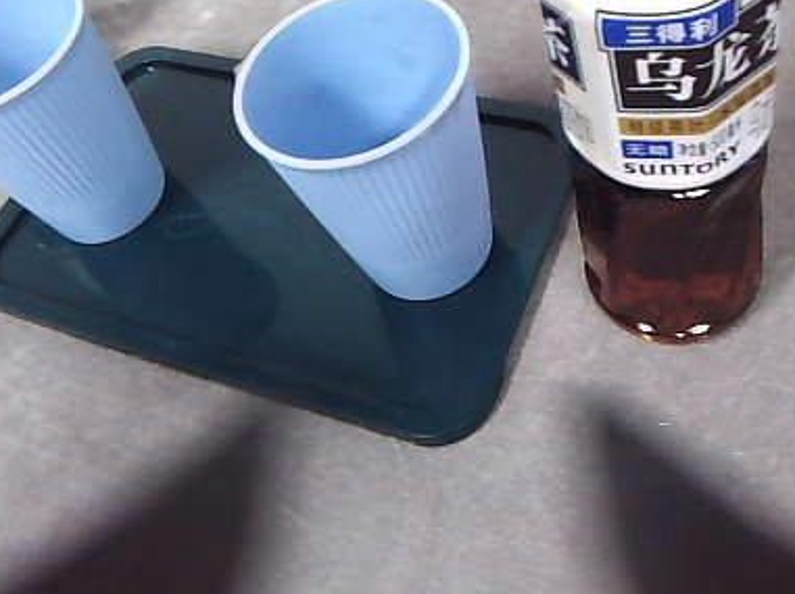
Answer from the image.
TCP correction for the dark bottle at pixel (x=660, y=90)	6.0 cm to the right / 0.9 cm up.
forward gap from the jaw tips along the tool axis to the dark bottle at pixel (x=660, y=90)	13.0 cm.
